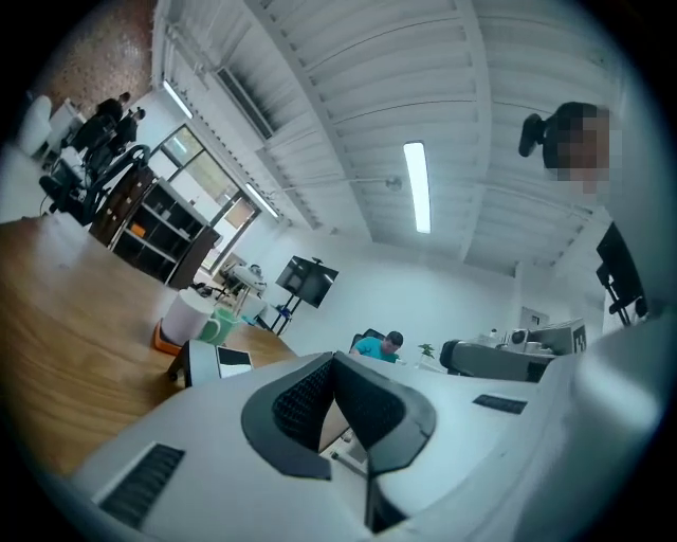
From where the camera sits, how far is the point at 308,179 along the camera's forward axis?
289.0cm

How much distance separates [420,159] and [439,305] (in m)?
1.95

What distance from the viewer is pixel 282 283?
3025 mm

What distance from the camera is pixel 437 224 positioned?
217.0 cm

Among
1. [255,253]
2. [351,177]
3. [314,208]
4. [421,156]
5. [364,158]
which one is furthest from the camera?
[255,253]

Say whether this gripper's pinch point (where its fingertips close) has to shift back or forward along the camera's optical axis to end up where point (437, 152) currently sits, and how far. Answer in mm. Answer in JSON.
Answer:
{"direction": "forward", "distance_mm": 1240}

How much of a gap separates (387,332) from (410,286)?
2.731 feet

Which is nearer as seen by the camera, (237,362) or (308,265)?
(237,362)

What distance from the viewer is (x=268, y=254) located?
439.2 cm

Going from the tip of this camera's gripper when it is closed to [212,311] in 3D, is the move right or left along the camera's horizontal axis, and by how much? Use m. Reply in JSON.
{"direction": "left", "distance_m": 0.276}

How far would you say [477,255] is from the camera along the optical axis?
2.14 meters

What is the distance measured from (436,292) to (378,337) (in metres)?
1.14

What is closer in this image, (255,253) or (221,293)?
(221,293)

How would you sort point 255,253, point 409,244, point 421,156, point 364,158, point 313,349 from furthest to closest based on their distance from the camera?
1. point 255,253
2. point 409,244
3. point 313,349
4. point 364,158
5. point 421,156

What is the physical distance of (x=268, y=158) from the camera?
109.70 inches

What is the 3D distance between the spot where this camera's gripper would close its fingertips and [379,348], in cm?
185.4

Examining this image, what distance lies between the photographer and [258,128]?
5.987 ft

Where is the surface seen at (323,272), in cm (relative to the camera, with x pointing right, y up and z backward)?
(-28.5, -8.6, -286.3)

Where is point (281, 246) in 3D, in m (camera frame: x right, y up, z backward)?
(-1.618, 0.618, -4.359)

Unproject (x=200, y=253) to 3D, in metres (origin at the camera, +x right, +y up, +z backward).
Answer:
(-1.698, 0.176, -1.593)

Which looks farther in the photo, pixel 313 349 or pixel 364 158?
pixel 313 349

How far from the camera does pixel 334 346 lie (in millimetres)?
2392

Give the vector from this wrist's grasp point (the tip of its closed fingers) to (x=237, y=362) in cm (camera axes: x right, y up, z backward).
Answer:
(-18.0, -10.8, -11.0)

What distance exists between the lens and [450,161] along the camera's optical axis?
1341mm

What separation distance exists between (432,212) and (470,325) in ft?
5.59

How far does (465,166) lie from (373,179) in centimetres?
110.0

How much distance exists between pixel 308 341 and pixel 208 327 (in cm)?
260.1
